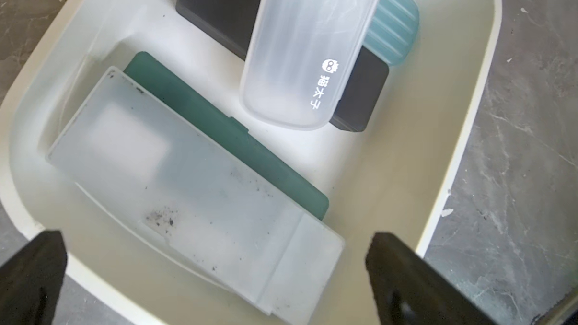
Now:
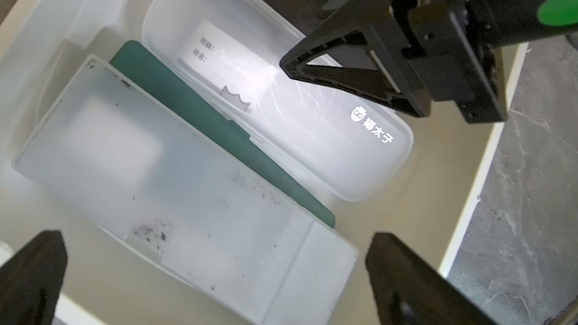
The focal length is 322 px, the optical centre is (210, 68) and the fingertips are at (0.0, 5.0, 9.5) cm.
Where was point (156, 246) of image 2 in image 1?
[164, 230]
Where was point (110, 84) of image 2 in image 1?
[127, 91]
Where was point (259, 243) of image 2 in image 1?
[254, 230]
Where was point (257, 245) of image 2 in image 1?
[252, 232]
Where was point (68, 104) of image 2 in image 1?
[92, 107]
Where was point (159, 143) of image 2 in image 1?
[168, 141]
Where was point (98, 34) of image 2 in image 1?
[115, 47]
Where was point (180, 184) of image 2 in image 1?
[186, 177]
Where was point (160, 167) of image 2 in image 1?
[169, 162]
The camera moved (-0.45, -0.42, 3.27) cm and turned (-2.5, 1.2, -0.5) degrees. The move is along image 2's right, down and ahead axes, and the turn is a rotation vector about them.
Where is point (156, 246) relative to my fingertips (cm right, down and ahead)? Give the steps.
In image 1: (164, 230)
Lens distortion: small
With the camera's turn undone = (164, 230) rotated by (2.5, -1.2, 0.5) degrees = (157, 213)
Disparity in y = 213 - 246 = -33 px
Pixels from centre = 213 - 68 = 145 px
Depth = (focal length · move down - pixels from centre · move ahead) / disparity = (322 · (-0.42) - 145 · 3.27) / (-33) = (-135.24 - 474.15) / (-33) = -609.39 / (-33) = 18.5 cm
Right of the camera ≈ -3.1 cm
Down from the camera ≈ 9.6 cm
Offset = (right, down, depth) - fingertips = (-3.1, 9.6, 18.5) - (0.0, 5.0, 9.5) = (-3.1, 4.6, 9.0) cm
Would closing now pinch that exact spot? no
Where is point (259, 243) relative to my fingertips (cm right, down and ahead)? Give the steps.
In image 1: (254, 230)
Lens distortion: small
With the camera's turn undone = (254, 230) rotated by (2.5, -1.2, 0.5) degrees = (245, 213)
Disparity in y = 213 - 243 = -30 px
Pixels from centre = 213 - 68 = 145 px
Depth = (focal length · move down - pixels from centre · move ahead) / disparity = (322 · (-0.42) - 145 · 3.27) / (-30) = (-135.24 - 474.15) / (-30) = -609.39 / (-30) = 20.3 cm
Right of the camera ≈ 3.1 cm
Down from the camera ≈ 10.3 cm
Offset = (right, down, depth) - fingertips = (3.1, 10.3, 20.3) - (0.0, 5.0, 9.5) = (3.1, 5.3, 10.8) cm
Would closing now pinch that exact spot? no
